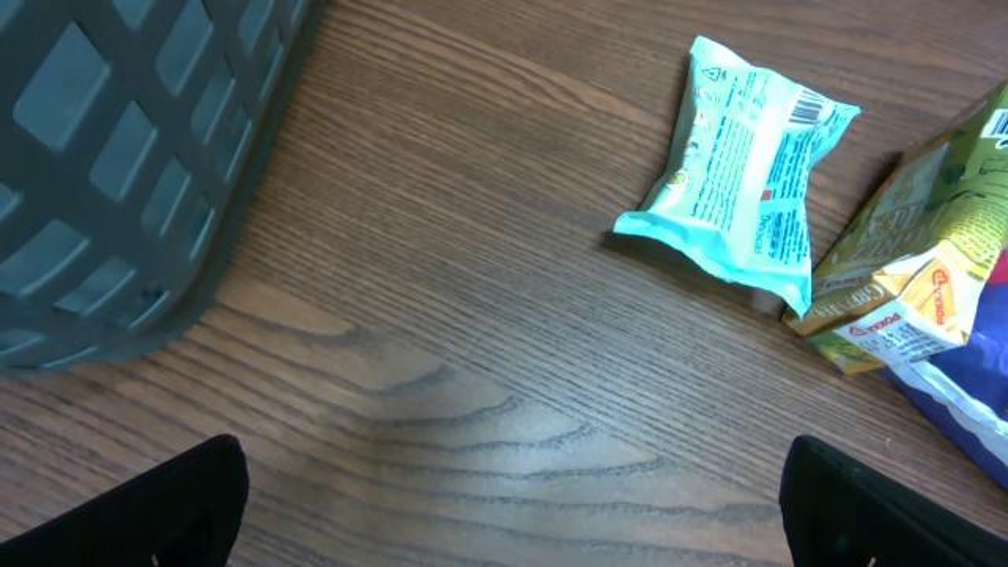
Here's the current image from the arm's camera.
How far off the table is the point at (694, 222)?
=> It's 2.9 cm up.
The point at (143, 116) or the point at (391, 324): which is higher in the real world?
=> The point at (143, 116) is higher.
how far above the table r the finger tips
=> The tips are 10.8 cm up.
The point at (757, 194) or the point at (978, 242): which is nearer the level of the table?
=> It's the point at (757, 194).
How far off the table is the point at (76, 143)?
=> It's 11.1 cm up.
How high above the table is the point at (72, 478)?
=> It's 0.0 cm up.
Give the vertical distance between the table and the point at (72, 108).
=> Its height is 11.6 cm.
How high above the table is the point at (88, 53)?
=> It's 11.9 cm up.
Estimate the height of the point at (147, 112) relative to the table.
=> It's 9.7 cm up.
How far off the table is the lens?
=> It's 20.9 cm up.
